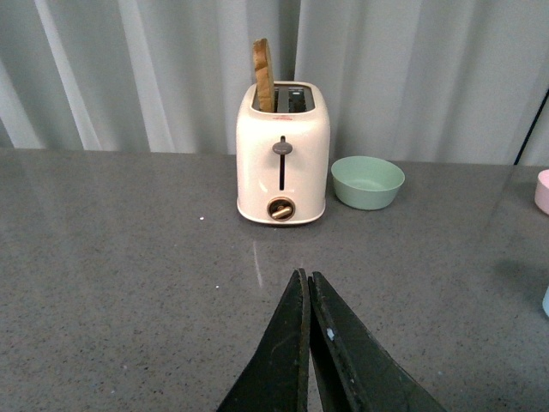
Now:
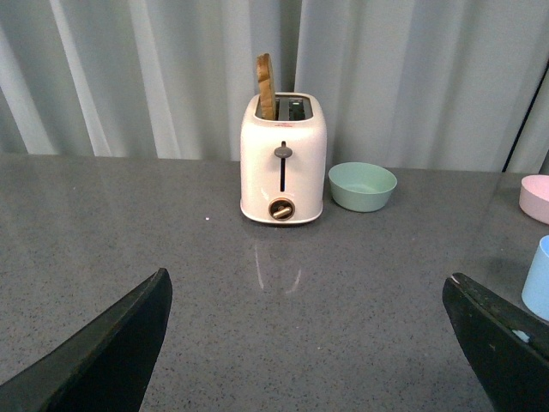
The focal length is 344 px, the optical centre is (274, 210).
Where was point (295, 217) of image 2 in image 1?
[296, 217]
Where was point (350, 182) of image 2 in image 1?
[354, 177]
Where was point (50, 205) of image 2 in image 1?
[34, 204]
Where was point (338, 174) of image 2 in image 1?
[341, 169]
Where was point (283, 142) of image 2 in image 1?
[282, 136]
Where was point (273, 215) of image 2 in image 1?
[272, 216]
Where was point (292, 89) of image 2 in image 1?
[291, 78]
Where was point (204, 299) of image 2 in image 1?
[197, 309]
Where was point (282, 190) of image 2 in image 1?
[282, 189]
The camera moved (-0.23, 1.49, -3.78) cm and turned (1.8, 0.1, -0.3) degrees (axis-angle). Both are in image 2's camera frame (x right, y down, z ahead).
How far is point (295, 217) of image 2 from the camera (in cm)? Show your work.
Same point in image 1: (296, 217)
Lens distortion: small
Corrected for the turn = (296, 217) rotated by (-1.8, -0.1, 0.3) degrees = (295, 228)
Disparity in y = 228 - 217 = 11 px
Pixels from centre = 228 - 210 = 18 px
Depth = (focal length · move down - pixels from centre · move ahead) / disparity = (344 · 1.49 - 18 · (-3.78)) / 11 = (512.56 - (-68.04)) / 11 = 580.6 / 11 = 52.8 cm
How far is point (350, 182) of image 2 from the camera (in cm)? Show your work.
Same point in image 1: (354, 177)
Lens distortion: small
Corrected for the turn = (354, 177) rotated by (-1.8, -0.1, 0.3) degrees = (353, 188)
Disparity in y = 188 - 182 = 6 px, too small to triangulate
Estimated depth ≈ 66.9 cm
